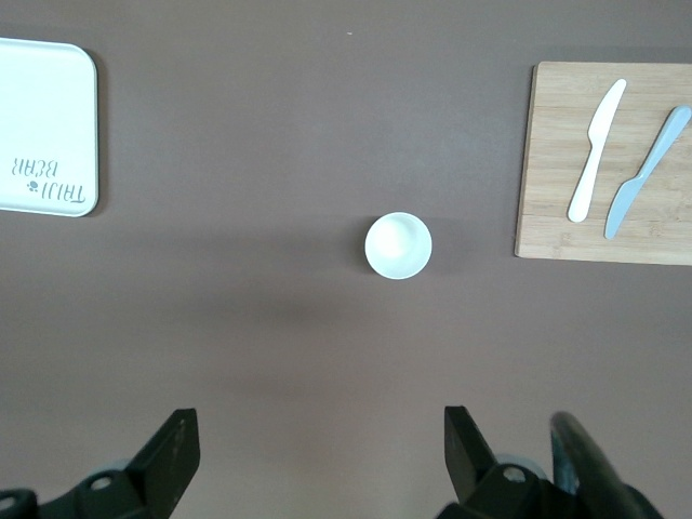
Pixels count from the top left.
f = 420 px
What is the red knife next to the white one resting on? That knife is light blue, not red; it's on a wooden board.
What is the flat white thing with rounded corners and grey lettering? A white tray
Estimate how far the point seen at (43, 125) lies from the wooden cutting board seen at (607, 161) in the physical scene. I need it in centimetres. 73.0
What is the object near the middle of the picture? It is a small round white cup or bowl seen from above.
